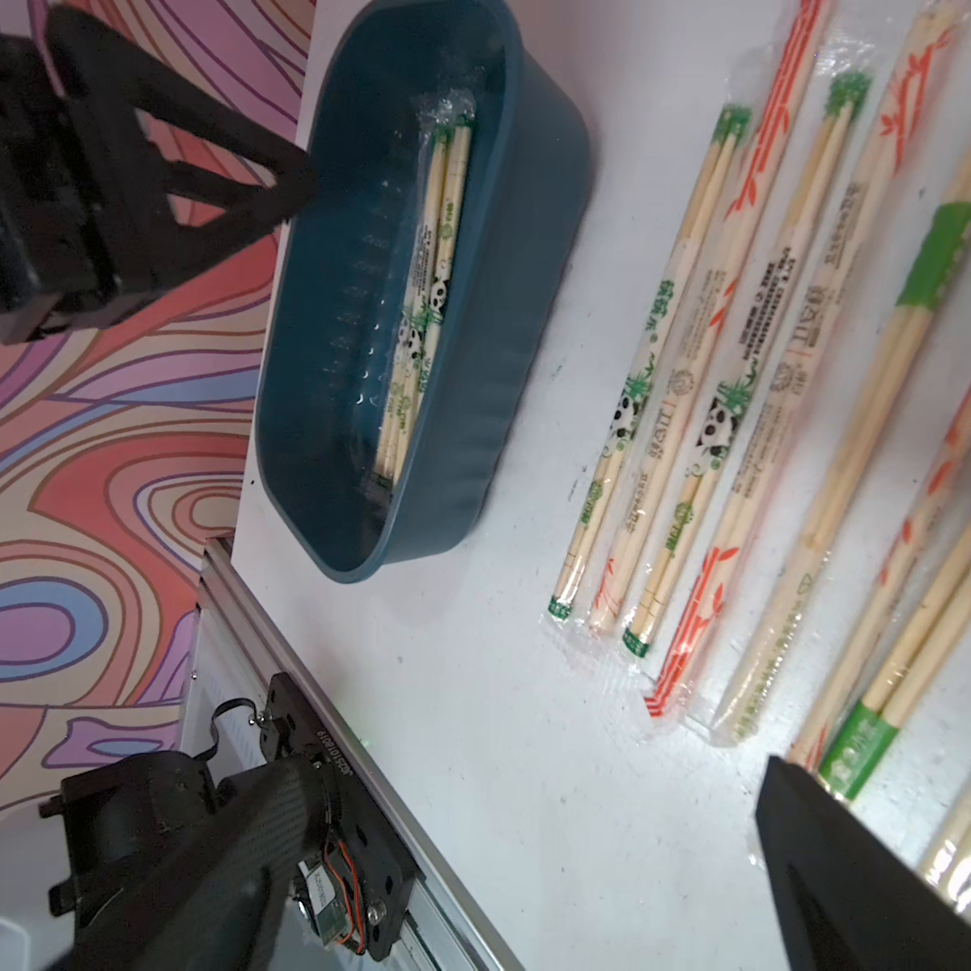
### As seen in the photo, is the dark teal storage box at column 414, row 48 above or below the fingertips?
above

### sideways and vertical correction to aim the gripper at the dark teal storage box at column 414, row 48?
2.6 inches left and 5.9 inches up

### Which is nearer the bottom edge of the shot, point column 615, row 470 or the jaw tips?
the jaw tips

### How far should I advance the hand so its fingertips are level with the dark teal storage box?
10.6 inches

